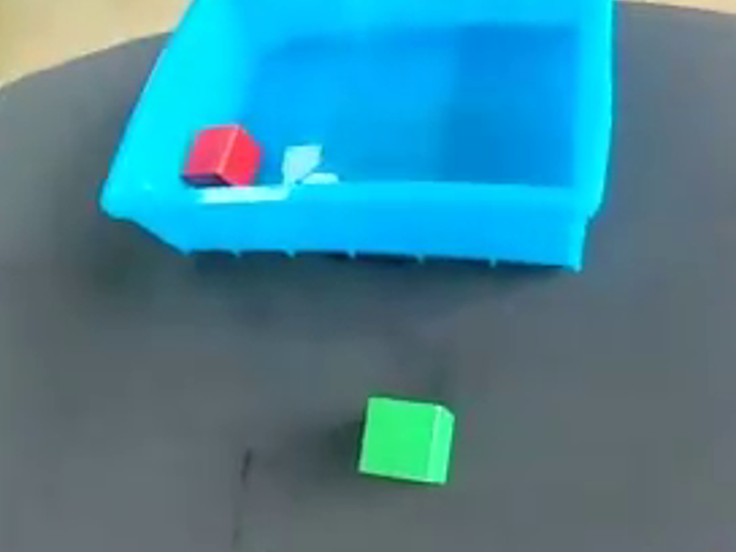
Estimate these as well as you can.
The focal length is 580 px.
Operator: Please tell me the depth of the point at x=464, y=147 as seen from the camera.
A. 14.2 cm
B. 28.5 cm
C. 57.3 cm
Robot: B.
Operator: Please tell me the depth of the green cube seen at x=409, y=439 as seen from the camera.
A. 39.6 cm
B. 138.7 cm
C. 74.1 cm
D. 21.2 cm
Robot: D.
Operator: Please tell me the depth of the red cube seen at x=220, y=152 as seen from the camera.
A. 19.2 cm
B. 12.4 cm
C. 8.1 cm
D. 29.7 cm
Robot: D.
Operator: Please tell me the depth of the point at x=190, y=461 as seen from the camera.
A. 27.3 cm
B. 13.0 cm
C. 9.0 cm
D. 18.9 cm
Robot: A.
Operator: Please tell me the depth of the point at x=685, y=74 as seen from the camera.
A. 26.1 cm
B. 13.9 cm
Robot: A.
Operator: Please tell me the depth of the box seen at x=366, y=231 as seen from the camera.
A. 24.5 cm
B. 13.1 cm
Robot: A.
